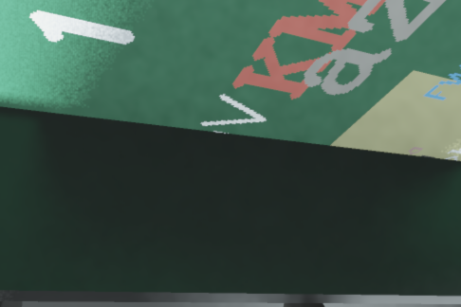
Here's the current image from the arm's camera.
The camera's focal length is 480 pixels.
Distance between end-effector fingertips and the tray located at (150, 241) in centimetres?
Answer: 4.6 centimeters
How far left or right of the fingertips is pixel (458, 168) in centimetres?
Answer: 5.7 centimeters right
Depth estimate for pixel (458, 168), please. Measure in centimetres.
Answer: 9.1 centimeters
